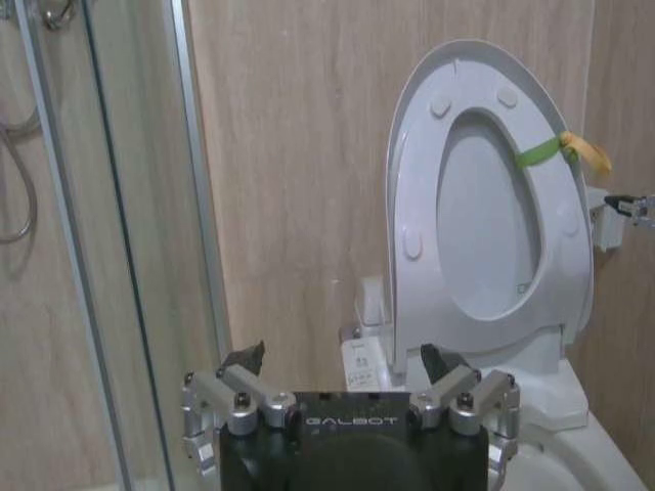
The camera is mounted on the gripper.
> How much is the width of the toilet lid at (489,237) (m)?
0.371
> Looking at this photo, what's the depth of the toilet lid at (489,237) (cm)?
68.5
